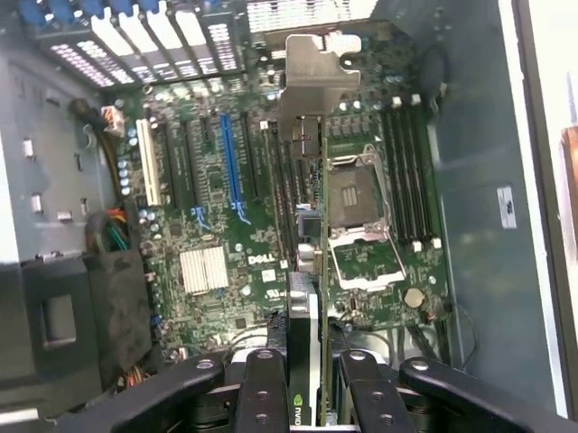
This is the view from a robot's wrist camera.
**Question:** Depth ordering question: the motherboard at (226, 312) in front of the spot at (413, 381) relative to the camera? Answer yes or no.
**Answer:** No.

